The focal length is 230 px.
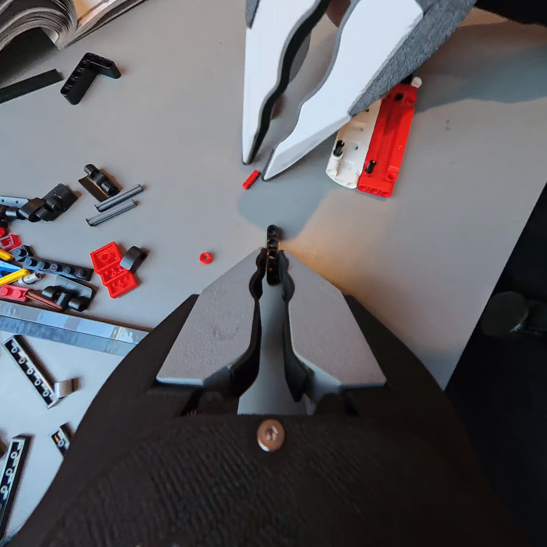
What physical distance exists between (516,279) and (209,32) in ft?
0.964

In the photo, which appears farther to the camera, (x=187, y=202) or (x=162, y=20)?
(x=162, y=20)

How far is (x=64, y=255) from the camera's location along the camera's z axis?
0.150 metres

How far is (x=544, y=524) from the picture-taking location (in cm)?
12.8

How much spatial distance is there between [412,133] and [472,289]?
121 mm

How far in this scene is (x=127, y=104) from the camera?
17.1cm

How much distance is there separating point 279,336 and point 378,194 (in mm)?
119

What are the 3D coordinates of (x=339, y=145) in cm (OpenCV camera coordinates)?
(4.2, -8.0, 14.6)

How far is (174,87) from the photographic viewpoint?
17.5 centimetres

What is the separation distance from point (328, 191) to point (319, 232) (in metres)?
0.032

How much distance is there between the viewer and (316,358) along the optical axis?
0.230 feet

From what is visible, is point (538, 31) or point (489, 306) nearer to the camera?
point (489, 306)

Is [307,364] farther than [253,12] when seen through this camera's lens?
No

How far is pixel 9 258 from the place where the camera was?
0.472ft

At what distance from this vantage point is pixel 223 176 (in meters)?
0.164

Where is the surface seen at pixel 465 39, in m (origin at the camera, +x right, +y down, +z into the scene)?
(0.160, -0.195, 0.192)

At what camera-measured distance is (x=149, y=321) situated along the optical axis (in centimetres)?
14.5
